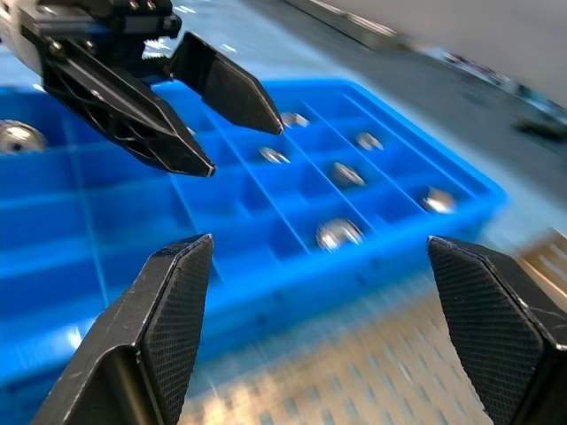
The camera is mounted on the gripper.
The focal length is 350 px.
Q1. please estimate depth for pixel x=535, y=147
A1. 52.2 centimeters

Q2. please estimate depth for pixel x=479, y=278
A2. 7.7 centimeters

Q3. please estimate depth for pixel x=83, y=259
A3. 19.7 centimeters

